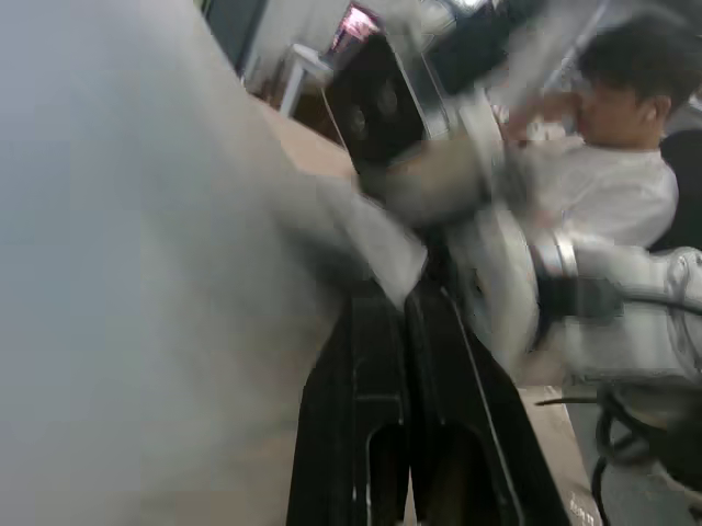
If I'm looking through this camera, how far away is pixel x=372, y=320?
It's 3 inches away.
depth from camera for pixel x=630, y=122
I'd estimate 34 inches.
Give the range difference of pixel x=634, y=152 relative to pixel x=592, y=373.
By about 27 inches.
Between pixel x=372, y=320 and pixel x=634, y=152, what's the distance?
I get 40 inches.
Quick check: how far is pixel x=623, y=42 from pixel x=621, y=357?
That's roughly 35 inches.
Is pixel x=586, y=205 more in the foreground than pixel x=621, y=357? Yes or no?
no
